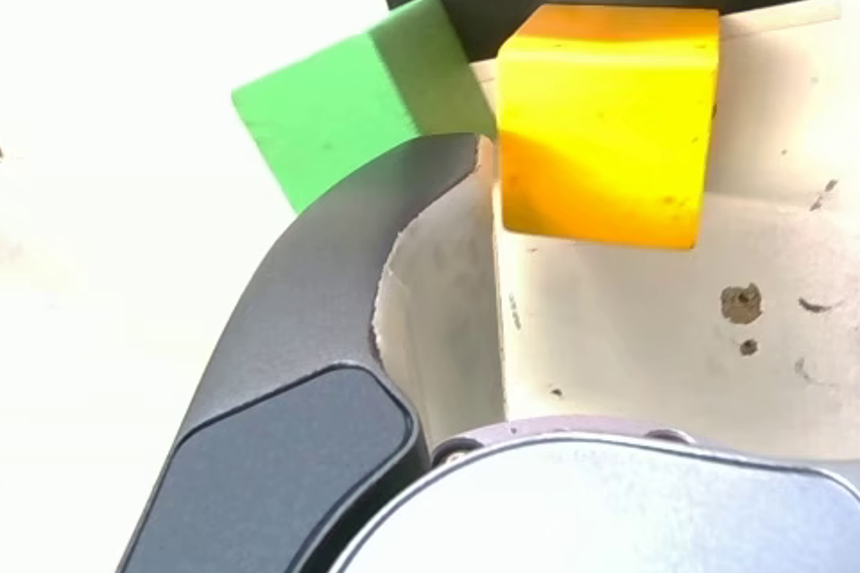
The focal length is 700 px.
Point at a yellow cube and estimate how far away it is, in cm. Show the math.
Location: (606, 88)
Opposite edges: (498, 118), (708, 130)
Span in pixels = sqrt((708 - 498)^2 + (130 - 118)^2) = 210 px
Physical span ≈ 3.9 cm
Distance = focal length * physical span / span in pixels = 700 * 3.9 / 210 = 13.0 cm
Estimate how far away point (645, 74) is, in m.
0.125
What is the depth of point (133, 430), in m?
0.300
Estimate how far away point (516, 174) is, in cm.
14.1
